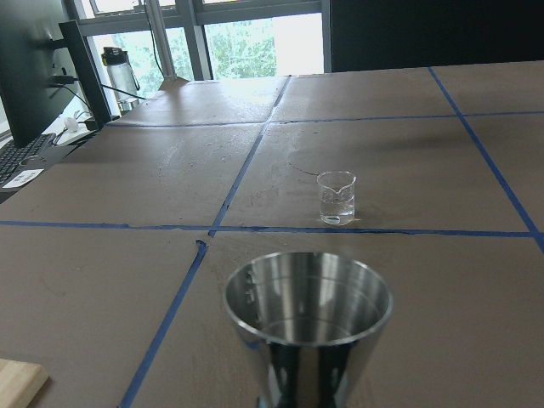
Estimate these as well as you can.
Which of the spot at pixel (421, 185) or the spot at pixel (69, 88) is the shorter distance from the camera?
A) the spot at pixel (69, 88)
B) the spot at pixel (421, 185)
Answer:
B
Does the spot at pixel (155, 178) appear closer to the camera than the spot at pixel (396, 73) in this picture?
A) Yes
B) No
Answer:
A
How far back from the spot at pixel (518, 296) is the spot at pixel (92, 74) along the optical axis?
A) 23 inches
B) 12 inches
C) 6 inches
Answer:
A
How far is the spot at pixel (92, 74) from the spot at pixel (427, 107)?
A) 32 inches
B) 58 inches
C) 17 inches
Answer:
A
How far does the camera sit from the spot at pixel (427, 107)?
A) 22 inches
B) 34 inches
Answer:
B
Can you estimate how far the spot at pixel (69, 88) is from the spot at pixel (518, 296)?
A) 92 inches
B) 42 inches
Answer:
B
